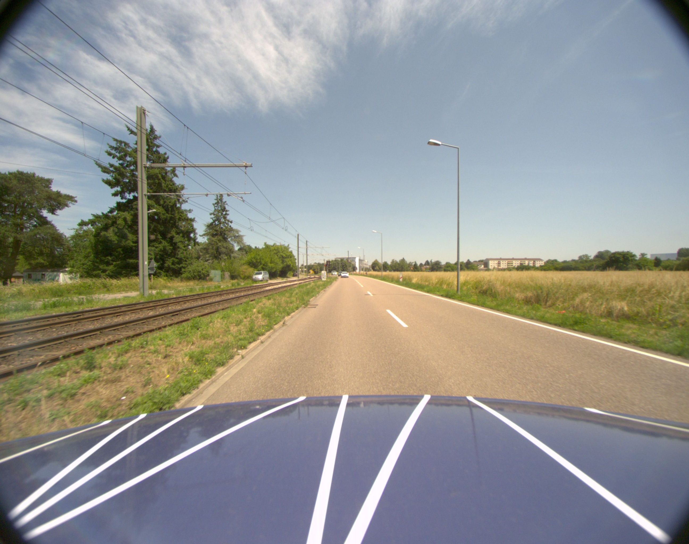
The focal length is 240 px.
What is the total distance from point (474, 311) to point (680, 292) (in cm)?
540

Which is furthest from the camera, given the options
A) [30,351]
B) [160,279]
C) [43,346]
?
[160,279]

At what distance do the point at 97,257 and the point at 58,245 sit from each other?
583 centimetres

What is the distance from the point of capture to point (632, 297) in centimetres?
788

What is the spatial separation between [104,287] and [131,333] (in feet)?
58.0

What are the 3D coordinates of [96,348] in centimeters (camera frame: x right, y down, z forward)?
(-563, 167, 545)

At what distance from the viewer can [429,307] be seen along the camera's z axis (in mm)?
10897

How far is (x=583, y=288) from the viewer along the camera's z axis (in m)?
9.96

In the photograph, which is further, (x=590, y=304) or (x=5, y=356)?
(x=590, y=304)

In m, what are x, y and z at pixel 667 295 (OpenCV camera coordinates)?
(8.59, 0.55, 6.47)

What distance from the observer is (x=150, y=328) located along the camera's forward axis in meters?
7.39

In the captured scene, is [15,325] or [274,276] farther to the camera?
[274,276]

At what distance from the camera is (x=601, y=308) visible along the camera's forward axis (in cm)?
702

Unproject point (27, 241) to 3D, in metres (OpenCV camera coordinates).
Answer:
(-38.22, -4.04, 29.06)

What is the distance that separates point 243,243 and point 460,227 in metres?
63.7

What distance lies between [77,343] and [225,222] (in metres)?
40.3

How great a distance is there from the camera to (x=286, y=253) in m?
75.8

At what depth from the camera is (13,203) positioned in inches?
1100

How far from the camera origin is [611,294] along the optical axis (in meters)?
7.72

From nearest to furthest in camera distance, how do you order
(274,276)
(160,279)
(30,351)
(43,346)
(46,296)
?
(30,351) < (43,346) < (46,296) < (160,279) < (274,276)

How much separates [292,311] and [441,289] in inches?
477

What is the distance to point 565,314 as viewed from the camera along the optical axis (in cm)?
768

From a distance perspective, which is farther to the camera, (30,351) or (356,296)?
(356,296)
